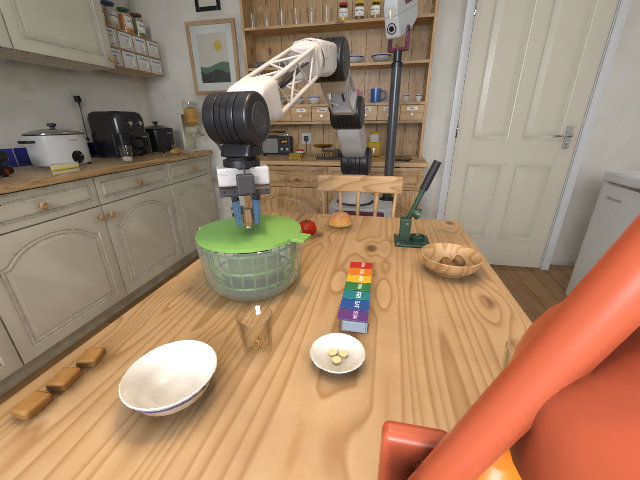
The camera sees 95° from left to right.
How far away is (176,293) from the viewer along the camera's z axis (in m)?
0.683

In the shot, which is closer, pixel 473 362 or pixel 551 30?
pixel 473 362

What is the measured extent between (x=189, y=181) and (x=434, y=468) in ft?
8.645

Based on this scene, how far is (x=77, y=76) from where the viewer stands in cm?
202.2

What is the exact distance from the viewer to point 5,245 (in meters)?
1.255

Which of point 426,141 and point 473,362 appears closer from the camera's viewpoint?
point 473,362

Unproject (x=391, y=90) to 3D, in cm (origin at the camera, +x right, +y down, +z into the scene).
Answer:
(36.9, -77.2, 151.9)

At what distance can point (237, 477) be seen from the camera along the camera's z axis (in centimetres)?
32.7

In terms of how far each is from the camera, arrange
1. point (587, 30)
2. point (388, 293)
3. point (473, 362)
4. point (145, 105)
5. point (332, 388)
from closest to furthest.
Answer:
1. point (332, 388)
2. point (473, 362)
3. point (388, 293)
4. point (587, 30)
5. point (145, 105)

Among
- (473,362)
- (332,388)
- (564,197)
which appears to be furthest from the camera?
(564,197)

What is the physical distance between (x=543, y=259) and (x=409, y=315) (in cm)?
237.3

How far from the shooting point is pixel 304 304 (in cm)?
63.6

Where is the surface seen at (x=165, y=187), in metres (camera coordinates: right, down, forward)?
(-1.136, -0.386, 2.164)

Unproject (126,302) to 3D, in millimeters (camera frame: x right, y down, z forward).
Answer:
(-1290, 417, 1962)

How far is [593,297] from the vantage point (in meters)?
0.080

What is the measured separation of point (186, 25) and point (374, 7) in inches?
58.28

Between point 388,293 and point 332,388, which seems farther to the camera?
point 388,293

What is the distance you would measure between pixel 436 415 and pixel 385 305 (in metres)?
0.255

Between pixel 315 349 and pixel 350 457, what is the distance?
16.9 centimetres

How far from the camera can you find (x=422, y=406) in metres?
0.406

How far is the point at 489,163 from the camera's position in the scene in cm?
218.1

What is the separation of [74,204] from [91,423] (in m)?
1.559

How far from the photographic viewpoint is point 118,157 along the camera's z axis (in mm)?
2057
